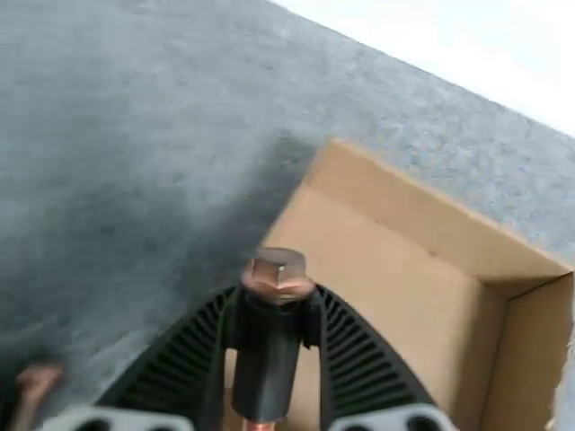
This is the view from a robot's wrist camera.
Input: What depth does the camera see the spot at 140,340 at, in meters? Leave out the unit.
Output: 0.208
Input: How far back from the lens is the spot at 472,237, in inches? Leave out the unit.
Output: 9.3
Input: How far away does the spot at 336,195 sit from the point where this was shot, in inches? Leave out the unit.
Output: 10.3
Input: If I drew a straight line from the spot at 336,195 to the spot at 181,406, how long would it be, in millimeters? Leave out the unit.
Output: 195
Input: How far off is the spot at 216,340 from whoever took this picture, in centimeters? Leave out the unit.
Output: 9.8
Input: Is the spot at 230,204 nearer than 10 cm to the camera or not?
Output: No.
